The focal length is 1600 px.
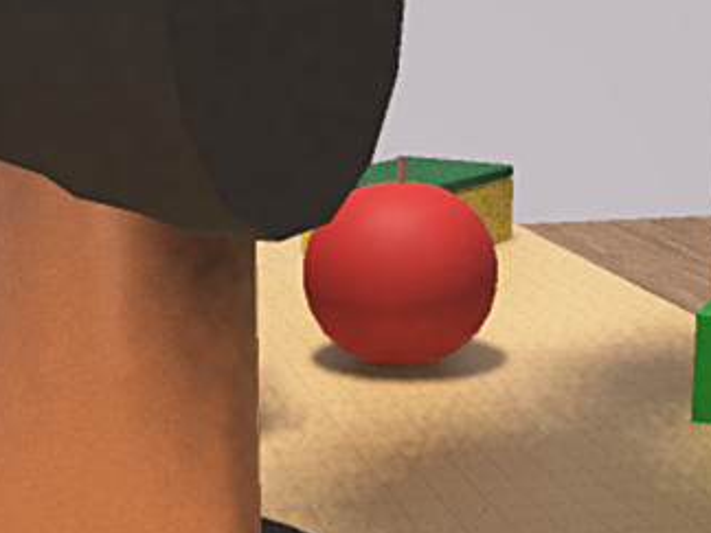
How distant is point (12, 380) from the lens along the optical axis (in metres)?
0.253

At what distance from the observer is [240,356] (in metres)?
0.272

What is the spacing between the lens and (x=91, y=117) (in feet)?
0.752

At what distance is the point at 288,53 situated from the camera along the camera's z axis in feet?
0.819
